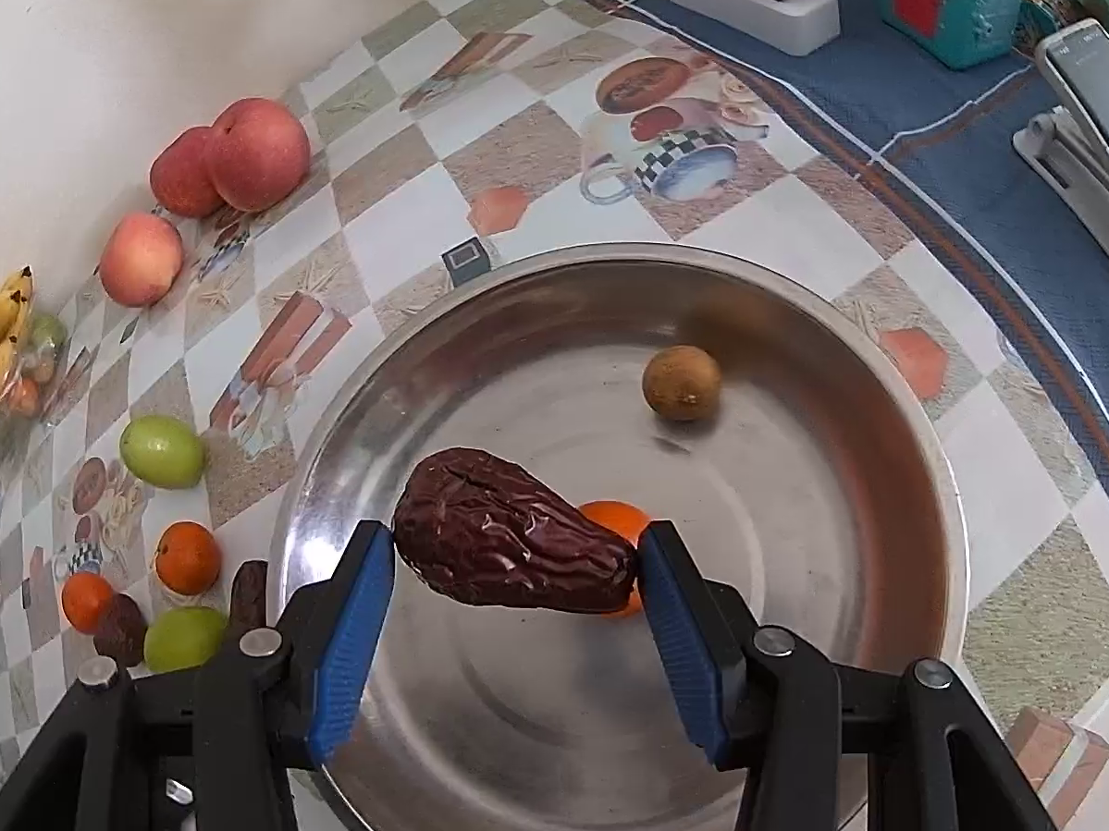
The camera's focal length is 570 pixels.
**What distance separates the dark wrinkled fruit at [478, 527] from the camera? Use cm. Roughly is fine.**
Looks like 11 cm.

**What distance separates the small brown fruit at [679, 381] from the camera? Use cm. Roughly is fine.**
Looks like 18 cm.

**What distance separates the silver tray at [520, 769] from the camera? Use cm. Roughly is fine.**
Looks like 17 cm.

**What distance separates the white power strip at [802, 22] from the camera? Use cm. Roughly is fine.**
Looks like 23 cm.

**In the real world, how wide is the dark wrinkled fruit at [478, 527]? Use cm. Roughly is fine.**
That'd be about 3 cm.

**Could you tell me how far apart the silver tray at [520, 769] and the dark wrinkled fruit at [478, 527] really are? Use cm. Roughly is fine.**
Straight line: 12 cm.

